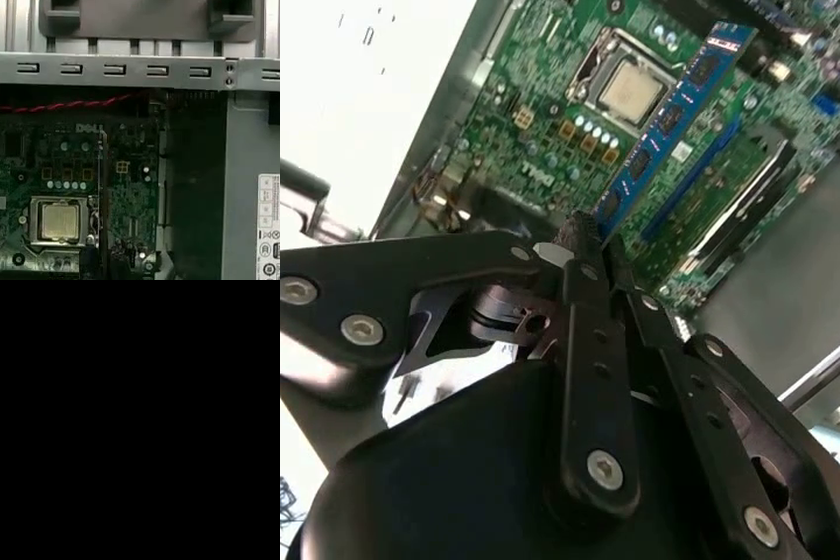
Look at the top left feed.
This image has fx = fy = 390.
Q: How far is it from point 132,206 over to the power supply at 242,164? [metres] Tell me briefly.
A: Taking depth into account, point 132,206 and the power supply at 242,164 are 0.159m apart.
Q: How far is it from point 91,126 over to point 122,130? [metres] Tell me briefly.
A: Taking depth into account, point 91,126 and point 122,130 are 0.028m apart.
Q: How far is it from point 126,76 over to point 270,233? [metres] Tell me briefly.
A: Taking depth into account, point 126,76 and point 270,233 are 0.119m apart.
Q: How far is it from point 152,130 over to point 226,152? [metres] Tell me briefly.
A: Taking depth into account, point 152,130 and point 226,152 are 0.143m apart.
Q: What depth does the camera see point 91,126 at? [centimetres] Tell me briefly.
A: From where the picture was taken, point 91,126 is about 35.4cm away.
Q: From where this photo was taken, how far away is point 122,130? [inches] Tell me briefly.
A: Along the camera's viewing axis, point 122,130 is 14.1in out.
